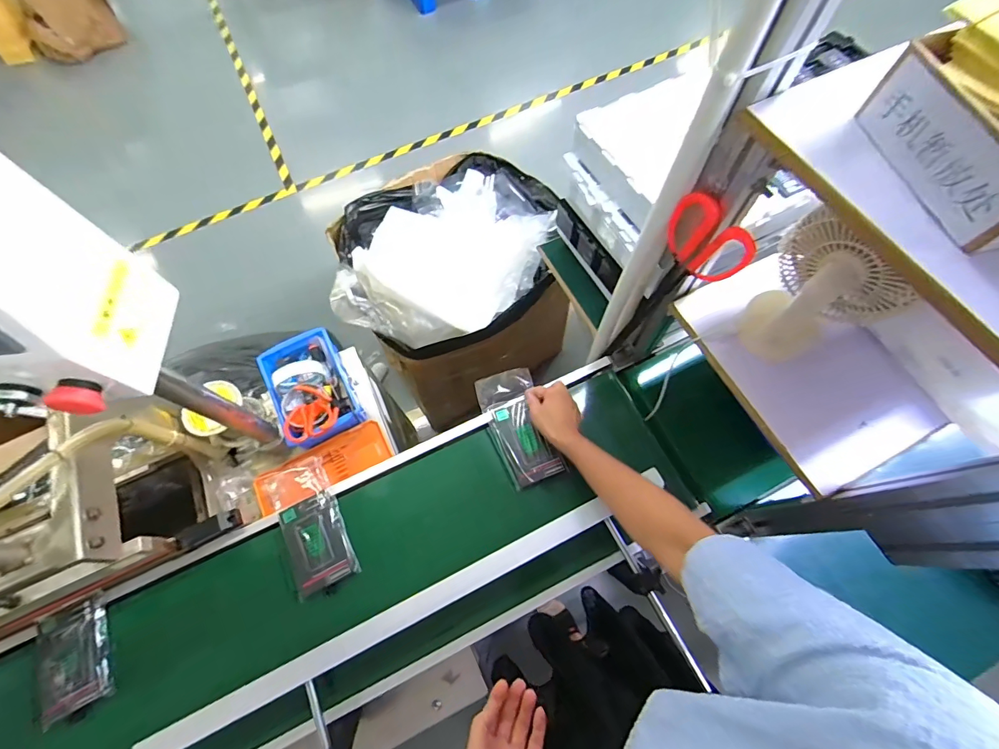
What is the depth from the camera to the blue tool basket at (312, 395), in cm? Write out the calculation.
Opposite edges: (287, 339), (331, 438)
Actual span across the line of sight ≈ 20.8 cm
Span in the image = √((331 − 287)² + (438 − 339)²) = 108 px
Focal length ≈ 430 px
Depth = focal length × actual span ÷ span in the image = 430 × 20.8 ÷ 108 = 82.8 cm
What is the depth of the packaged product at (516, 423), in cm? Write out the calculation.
Opposite edges: (499, 373), (541, 481)
Actual span across the line of sight ≈ 18.8 cm
Span in the image = √((541 − 499)² + (481 − 373)²) = 116 px
Depth = focal length × actual span ÷ span in the image = 430 × 18.8 ÷ 116 = 69.7 cm
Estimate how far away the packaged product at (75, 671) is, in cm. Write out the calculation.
Opposite edges: (100, 594), (44, 731)
Actual span across the line of sight ≈ 20.6 cm
Span in the image = √((100 − 44)² + (731 − 594)²) = 148 px
Depth = focal length × actual span ÷ span in the image = 430 × 20.6 ÷ 148 = 59.9 cm
